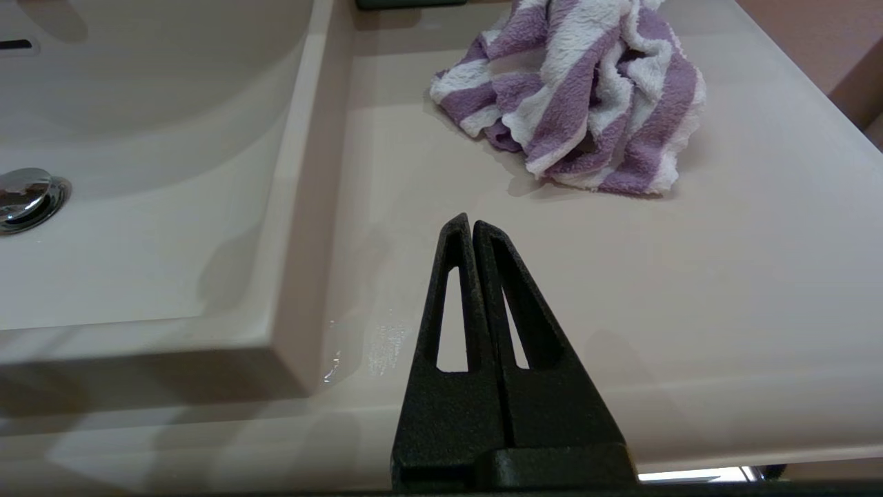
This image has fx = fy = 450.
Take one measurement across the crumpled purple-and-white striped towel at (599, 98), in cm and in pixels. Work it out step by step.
True size ≈ 17.3 cm
Edges: (431, 98), (705, 98)
Size in pixels = 705 − 431 = 274 px
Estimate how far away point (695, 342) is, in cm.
21.5
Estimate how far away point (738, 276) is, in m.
0.234
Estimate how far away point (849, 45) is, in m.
0.511
